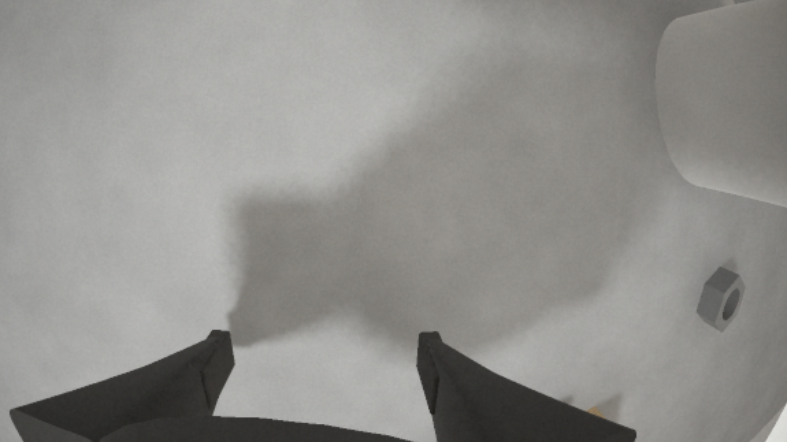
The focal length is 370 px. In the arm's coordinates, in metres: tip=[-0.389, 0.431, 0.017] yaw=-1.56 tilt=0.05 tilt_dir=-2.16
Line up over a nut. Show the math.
Nut: pixel (717, 297)
Where the gripper would land: (324, 337)
Offset right in the image ≈ 0.216 m
Offset up in the image ≈ -0.002 m
Image right, in the arm's axes = (cos(yaw), sin(yaw)) = (cos(-1.56), sin(-1.56)) = (0.011, -1.000)
Image up, in the arm's axes = (-sin(yaw), cos(yaw)) = (1.000, 0.011)
Move = offset right * image right + offset up * image up = 0.216 * (0.011, -1.000) + (-0.002) * (1.000, 0.011) = (0.000, -0.216) m
New position = tip + move = (-0.389, 0.431) + (0.000, -0.216) = (-0.389, 0.215) m
Length of the move = sqrt(0.000^2 + (-0.216)^2) = 0.216 m
Lined up before moving (within 0.02 m)? 0.216 >= 0.02, so no
